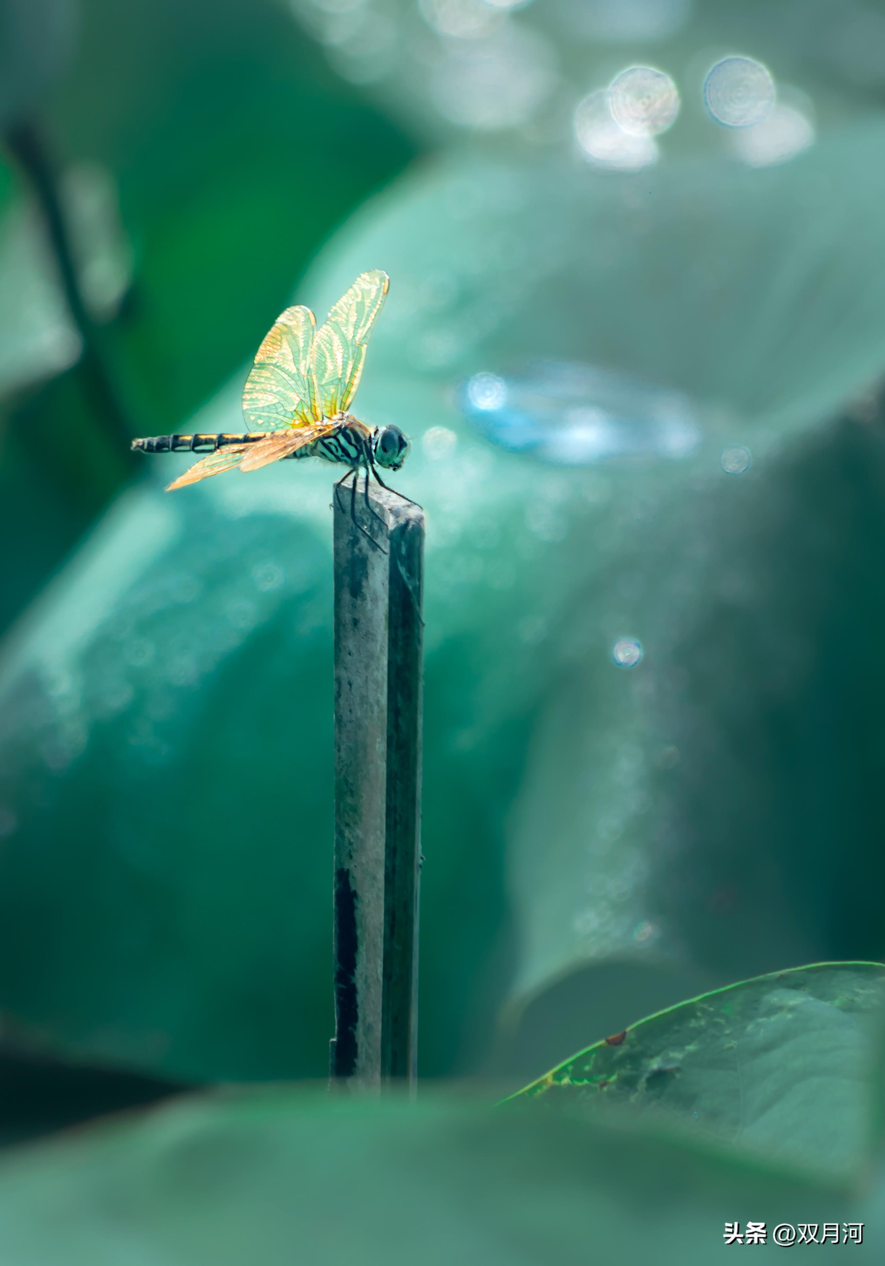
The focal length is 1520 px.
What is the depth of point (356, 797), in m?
0.22
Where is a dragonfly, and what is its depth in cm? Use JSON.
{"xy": [304, 398], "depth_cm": 24.8}
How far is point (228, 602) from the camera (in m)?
0.35
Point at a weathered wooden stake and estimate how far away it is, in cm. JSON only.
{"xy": [376, 786], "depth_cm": 21.3}
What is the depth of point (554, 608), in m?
0.34
